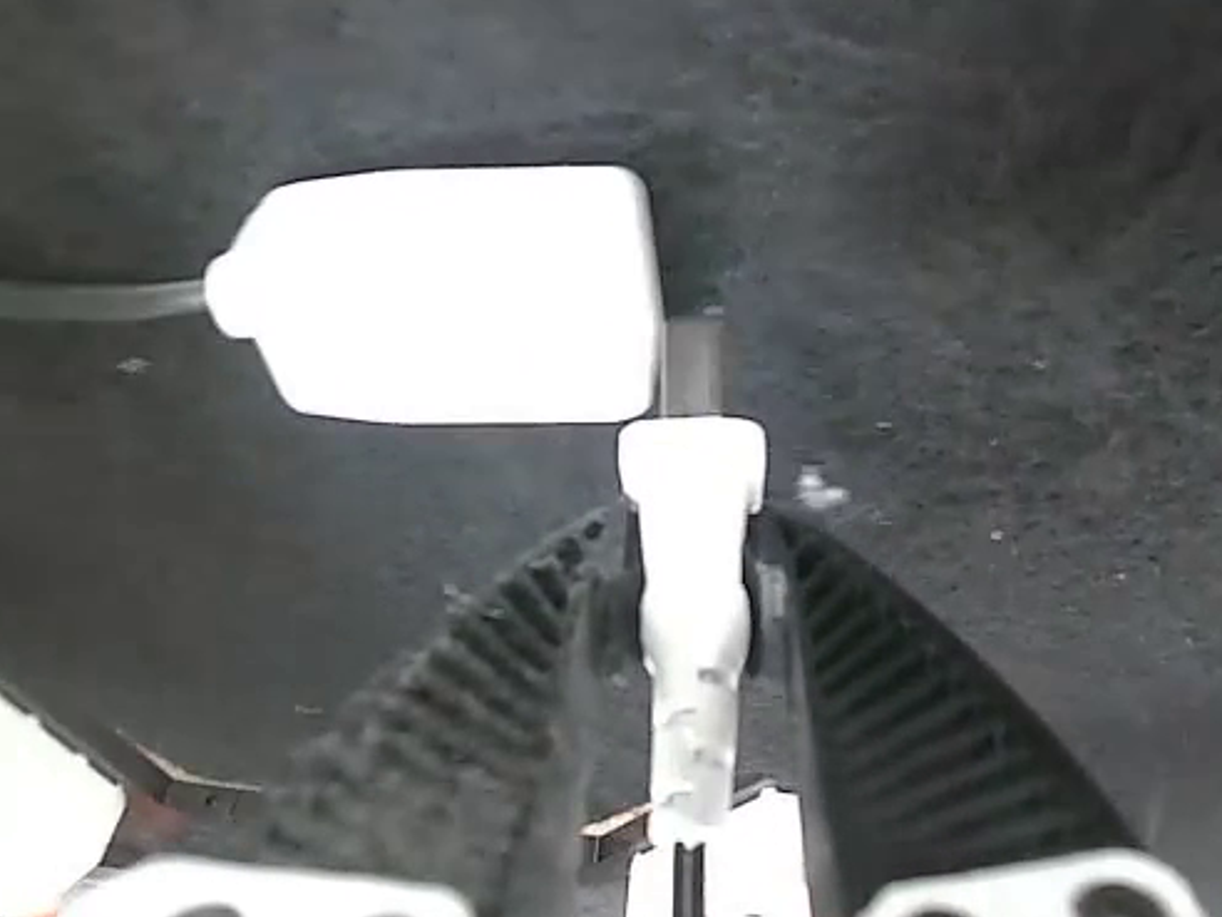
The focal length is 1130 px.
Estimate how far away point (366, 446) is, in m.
0.181
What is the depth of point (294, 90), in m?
0.139
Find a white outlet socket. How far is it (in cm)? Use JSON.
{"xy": [448, 294], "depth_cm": 13.9}
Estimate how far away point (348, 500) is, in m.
0.191
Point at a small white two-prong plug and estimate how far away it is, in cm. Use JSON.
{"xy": [694, 582], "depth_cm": 12.5}
